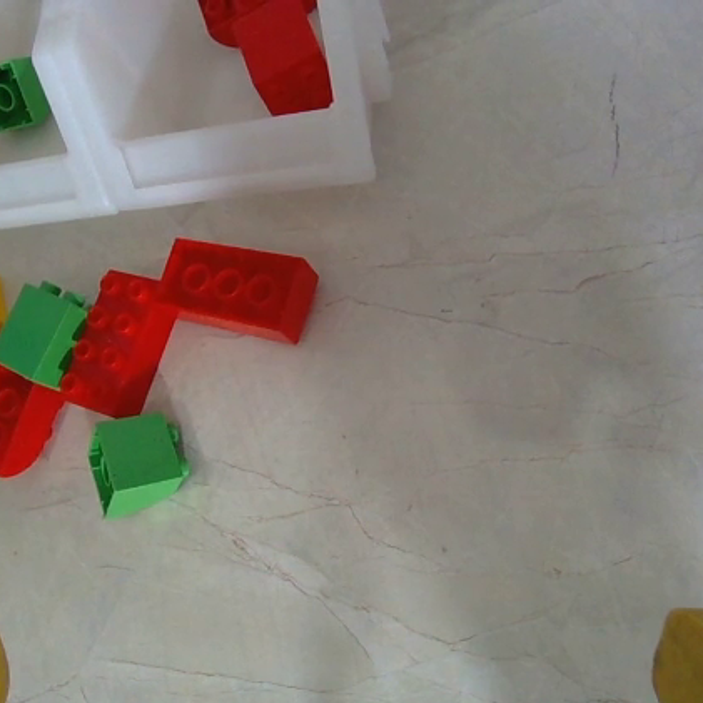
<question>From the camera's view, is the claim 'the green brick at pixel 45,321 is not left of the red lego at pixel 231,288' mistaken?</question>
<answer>yes</answer>
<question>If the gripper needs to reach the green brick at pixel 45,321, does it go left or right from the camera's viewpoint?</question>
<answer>left</answer>
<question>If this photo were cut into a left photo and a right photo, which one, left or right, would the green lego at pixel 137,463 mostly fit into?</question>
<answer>left</answer>
